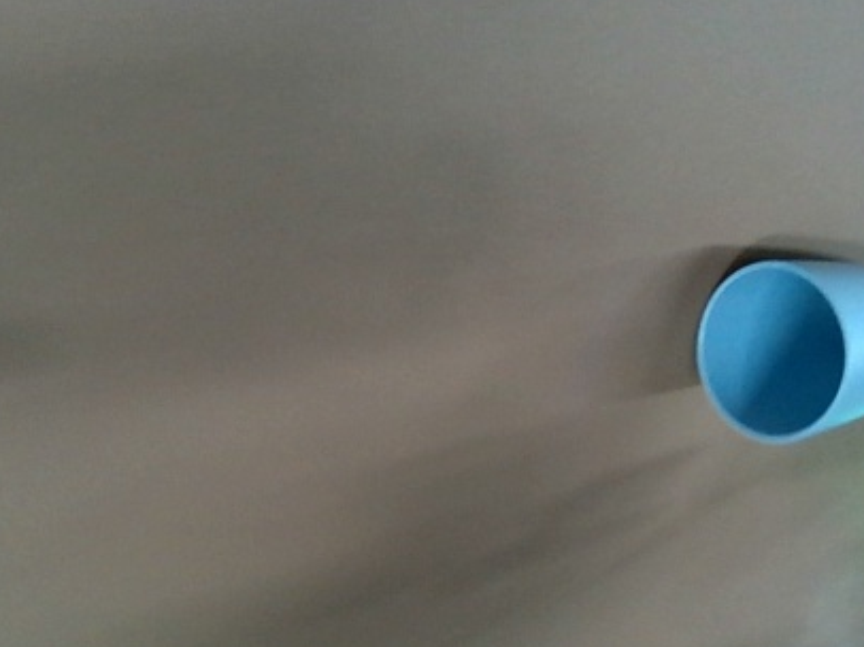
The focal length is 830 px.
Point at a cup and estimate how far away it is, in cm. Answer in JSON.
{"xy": [809, 343], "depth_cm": 39.7}
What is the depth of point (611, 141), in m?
0.302
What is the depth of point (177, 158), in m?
0.242
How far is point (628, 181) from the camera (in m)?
0.318
